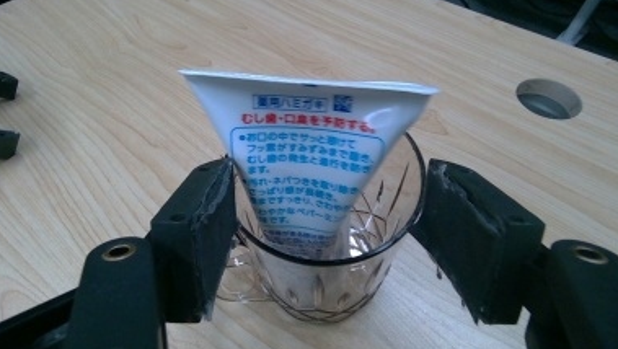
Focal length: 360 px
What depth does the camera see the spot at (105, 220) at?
238 mm
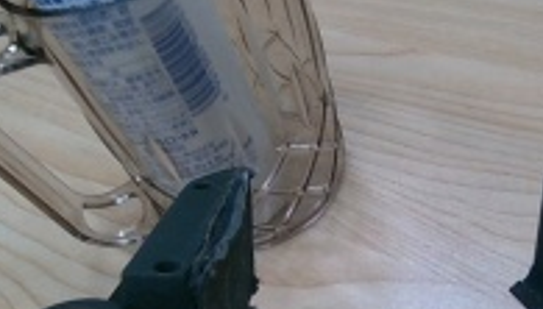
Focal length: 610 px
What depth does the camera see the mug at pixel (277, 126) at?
173 mm
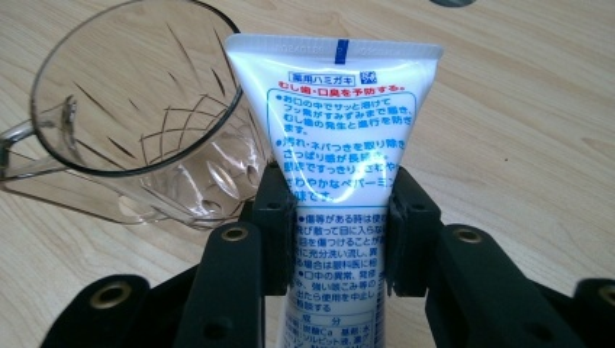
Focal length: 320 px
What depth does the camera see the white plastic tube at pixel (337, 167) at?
83 mm
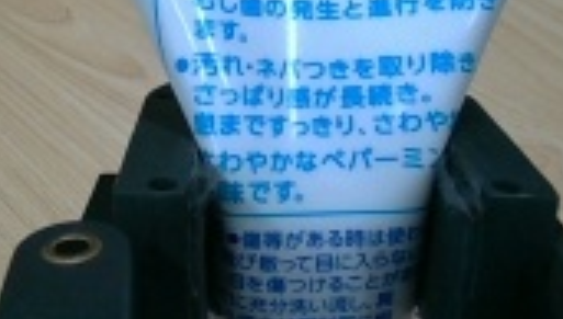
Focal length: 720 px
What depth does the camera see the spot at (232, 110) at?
82 mm
